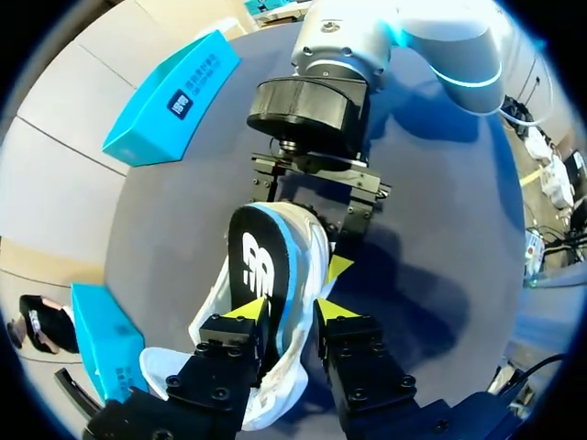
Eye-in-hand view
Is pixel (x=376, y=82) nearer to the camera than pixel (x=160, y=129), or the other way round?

Pixel (x=376, y=82).

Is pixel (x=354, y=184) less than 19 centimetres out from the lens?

Yes.

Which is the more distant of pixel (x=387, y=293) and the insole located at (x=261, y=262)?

Pixel (x=387, y=293).

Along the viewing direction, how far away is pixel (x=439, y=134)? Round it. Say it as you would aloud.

Twenty centimetres.

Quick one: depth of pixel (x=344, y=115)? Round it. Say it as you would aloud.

Nine centimetres.

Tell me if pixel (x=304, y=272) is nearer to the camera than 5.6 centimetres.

No.

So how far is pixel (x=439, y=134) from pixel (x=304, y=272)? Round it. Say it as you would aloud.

Twenty-eight centimetres.

